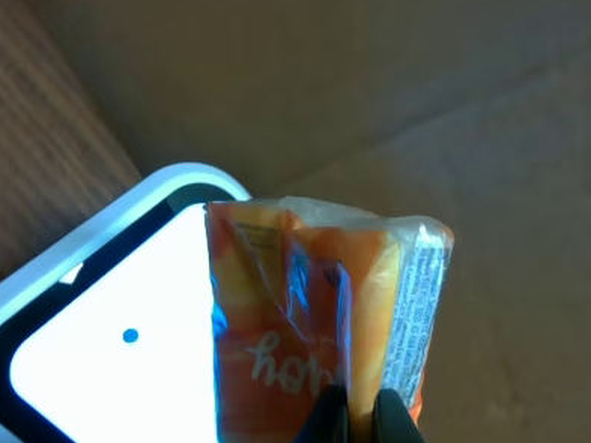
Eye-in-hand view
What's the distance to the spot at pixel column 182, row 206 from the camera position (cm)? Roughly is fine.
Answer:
15 cm
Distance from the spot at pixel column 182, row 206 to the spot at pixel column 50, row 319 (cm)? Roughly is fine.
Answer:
5 cm
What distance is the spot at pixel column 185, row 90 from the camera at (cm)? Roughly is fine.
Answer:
23 cm
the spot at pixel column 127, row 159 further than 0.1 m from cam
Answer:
yes
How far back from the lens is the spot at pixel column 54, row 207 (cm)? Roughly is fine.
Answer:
21 cm
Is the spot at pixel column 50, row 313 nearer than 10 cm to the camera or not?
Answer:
no
